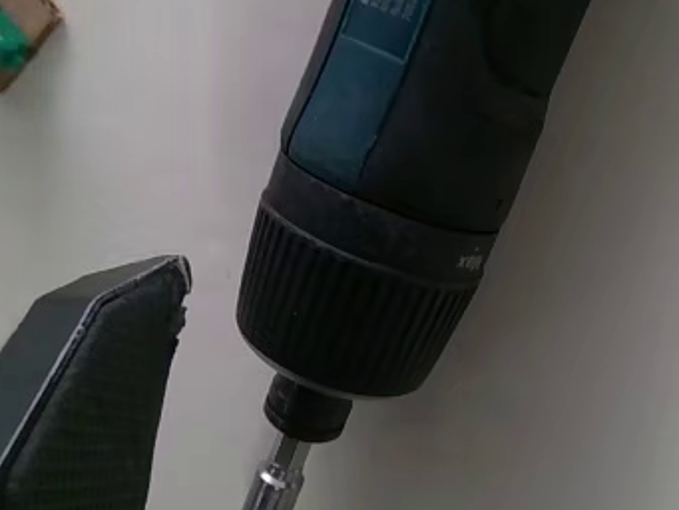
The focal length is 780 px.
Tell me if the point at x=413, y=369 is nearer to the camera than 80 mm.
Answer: No.
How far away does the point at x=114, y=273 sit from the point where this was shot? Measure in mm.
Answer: 102
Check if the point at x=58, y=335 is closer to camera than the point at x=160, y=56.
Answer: Yes.
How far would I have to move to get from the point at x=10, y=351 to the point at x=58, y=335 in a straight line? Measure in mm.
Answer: 4
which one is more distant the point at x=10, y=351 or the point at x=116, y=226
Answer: point at x=116, y=226
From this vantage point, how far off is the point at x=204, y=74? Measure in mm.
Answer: 161
